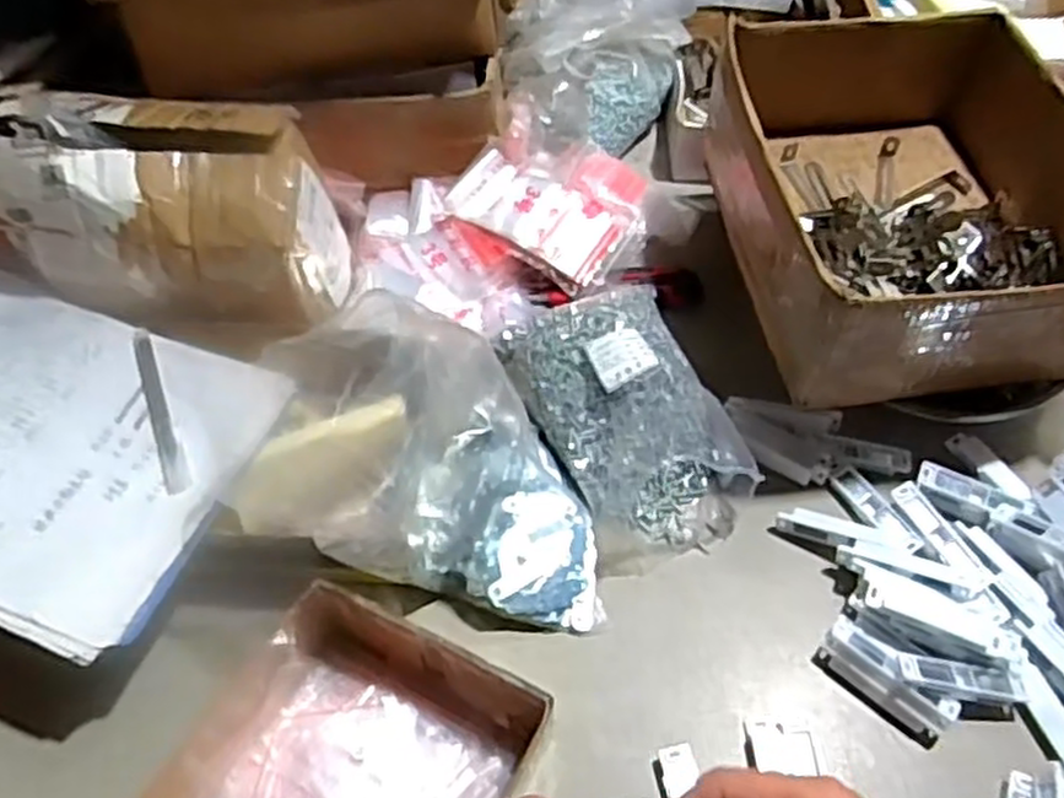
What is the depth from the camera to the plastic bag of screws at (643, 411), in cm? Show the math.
Edges: (584, 297), (705, 549)
True size parallel to the image plane ≈ 21.8 cm
Size in pixels = sqrt((705 - 584)^2 + (549 - 297)^2) = 280 px
Focal length ≈ 900 px
Distance from the camera = focal length * true size / size in pixels = 900 * 21.8 / 280 = 70.1 cm
